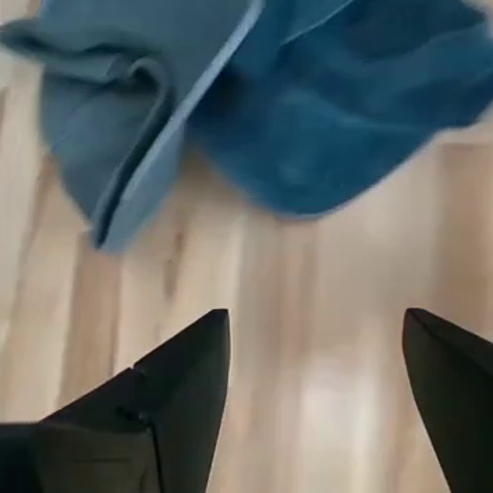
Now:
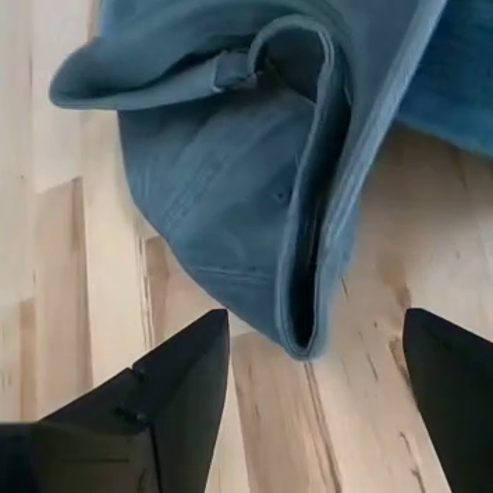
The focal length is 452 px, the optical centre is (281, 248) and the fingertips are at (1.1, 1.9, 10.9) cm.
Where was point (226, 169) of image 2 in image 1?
[102, 130]
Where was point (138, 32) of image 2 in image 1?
[62, 26]
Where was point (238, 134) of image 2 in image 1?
[114, 112]
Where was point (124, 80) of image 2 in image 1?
[49, 48]
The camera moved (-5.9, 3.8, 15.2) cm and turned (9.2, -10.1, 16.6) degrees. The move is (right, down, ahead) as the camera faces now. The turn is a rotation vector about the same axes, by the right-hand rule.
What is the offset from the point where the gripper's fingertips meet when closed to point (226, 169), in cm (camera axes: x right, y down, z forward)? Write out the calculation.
Match in image 1: (102, 130)
Lens distortion: small
Without the rotation = (102, 130) rotated by (-9.2, 10.1, -16.6) degrees = (177, 249)
Shift in y = 249 − 169 = 80 px
Pixels from centre = 249 − 248 = 1 px
Depth = (focal length × move down − pixels from centre × move ahead) ÷ shift = (452 × 3.8 − 1 × 15.2) ÷ 80 = (1717.6 − 15.2) ÷ 80 = 1702.4 ÷ 80 = 21.3 cm
Right of the camera = (x − centre x) × depth ÷ focal length = (226 − 281) × 21.3 ÷ 452 = -2.6 cm
Down from the camera = (y − centre y) × depth ÷ focal length = (169 − 248) × 21.3 ÷ 452 = -3.7 cm
Offset = (right, down, depth) − fingertips = (-2.6, -3.7, 21.3) − (1.1, 1.9, 10.9) = (-3.7, -5.6, 10.4) cm
Between the fingers? no
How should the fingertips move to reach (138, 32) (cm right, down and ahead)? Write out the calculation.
Match in image 1: (62, 26)
Lens distortion: small
Without the rotation = (62, 26) rotated by (-9.2, 10.1, -16.6) degrees = (124, 173)
Shift in y = 173 − 32 = 141 px
Pixels from centre = 173 − 248 = -75 px
Depth = (focal length × move down − pixels from centre × move ahead) ÷ shift = (452 × 3.8 − (-75) × 15.2) ÷ 141 = (1717.6 − (-1140)) ÷ 141 = 2857.6 ÷ 141 = 20.3 cm
Right of the camera = (x − centre x) × depth ÷ focal length = (138 − 281) × 20.3 ÷ 452 = -6.4 cm
Down from the camera = (y − centre y) × depth ÷ focal length = (32 − 248) × 20.3 ÷ 452 = -9.7 cm
Offset = (right, down, depth) − fingertips = (-6.4, -9.7, 20.3) − (1.1, 1.9, 10.9) = (-7.5, -11.6, 9.4) cm
Between the fingers? no
